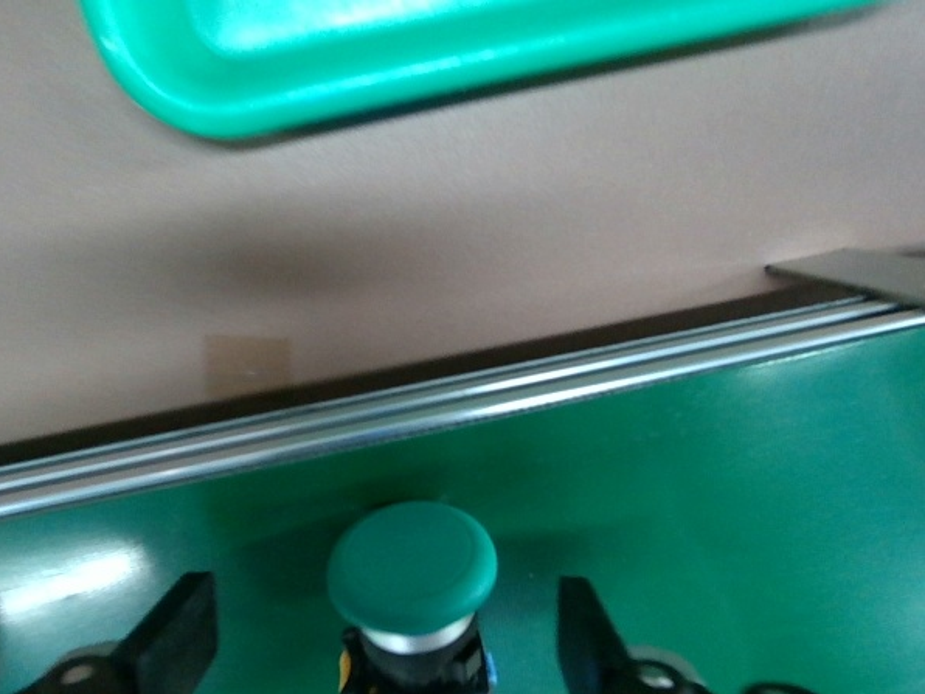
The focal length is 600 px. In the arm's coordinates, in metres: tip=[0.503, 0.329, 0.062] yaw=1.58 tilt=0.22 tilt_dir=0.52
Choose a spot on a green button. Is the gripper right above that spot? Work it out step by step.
Green button: at (413, 567)
Going straight down, the gripper lands at: (392, 593)
Error right in the image ≈ 0.005 m
Error up in the image ≈ 0.016 m
Image right, in the arm's axes = (cos(yaw), sin(yaw)) = (cos(1.58), sin(1.58)) = (-0.009, 1.000)
Image up, in the arm's axes = (-sin(yaw), cos(yaw)) = (-1.000, -0.009)
Move = error right × image right + error up × image up = 0.005 × (-0.009, 1.000) + 0.016 × (-1.000, -0.009) = (-0.016, 0.005) m
New position = tip + move = (0.503, 0.329) + (-0.016, 0.005) = (0.487, 0.334) m
Distance to move = √((-0.016)² + 0.005²) = 0.017 m
Lined up (within 0.02 m)? 0.017 < 0.02, so yes
